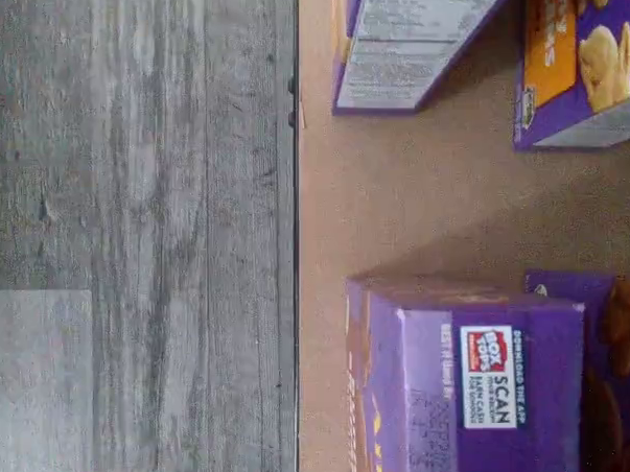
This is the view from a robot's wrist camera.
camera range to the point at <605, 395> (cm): 25.4
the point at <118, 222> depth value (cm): 42.5
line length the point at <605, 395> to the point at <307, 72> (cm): 22.6
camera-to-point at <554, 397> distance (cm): 15.4
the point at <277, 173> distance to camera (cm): 42.8
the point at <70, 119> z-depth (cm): 42.6
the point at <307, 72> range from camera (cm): 36.1
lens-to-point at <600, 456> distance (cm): 25.6
